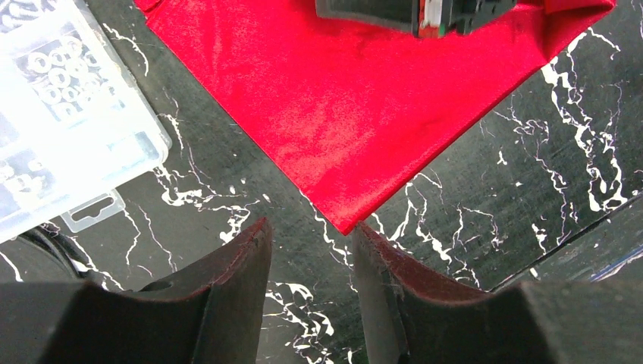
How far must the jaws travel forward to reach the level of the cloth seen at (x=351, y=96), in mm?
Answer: 138mm from the fingertips.
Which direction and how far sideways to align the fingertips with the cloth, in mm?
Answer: 31mm right, more or less.
